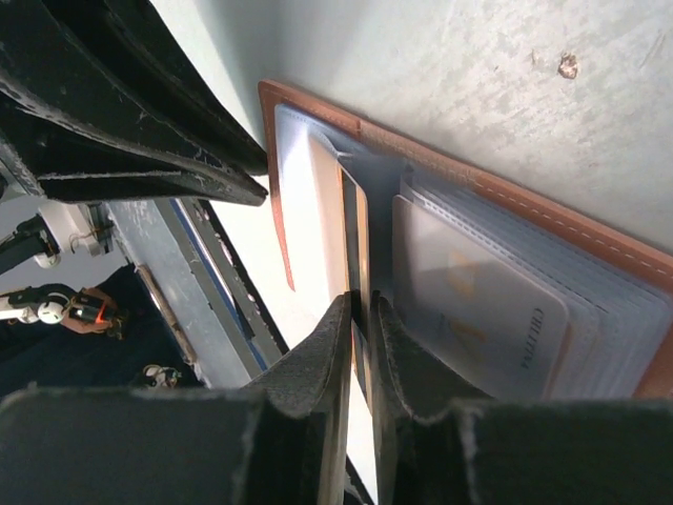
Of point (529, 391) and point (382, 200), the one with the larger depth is point (382, 200).
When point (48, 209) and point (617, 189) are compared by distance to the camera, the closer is point (617, 189).
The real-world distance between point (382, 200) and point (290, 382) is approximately 61 mm.
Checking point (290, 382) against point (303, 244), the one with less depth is point (290, 382).
